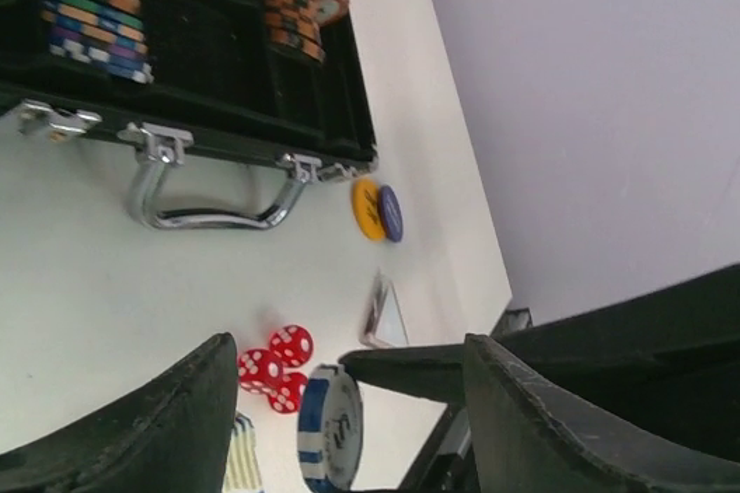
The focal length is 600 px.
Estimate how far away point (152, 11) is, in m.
0.28
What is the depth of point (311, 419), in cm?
17.0
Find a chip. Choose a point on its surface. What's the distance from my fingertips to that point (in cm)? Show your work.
Where the fingertips would meet: pixel (350, 346), depth ≈ 14.9 cm
Chip: pixel (330, 432), depth ≈ 17.4 cm
Forward = object depth − fingertip depth = 17.4 − 14.9 = 2.5 cm
Right of the fingertips ≈ -0.6 cm
Down from the fingertips ≈ 2.8 cm
Total distance = √(forward² + right² + down²) = √(2.5² + (-0.6)² + 2.8²) = 3.8 cm
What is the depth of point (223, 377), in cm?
12.9
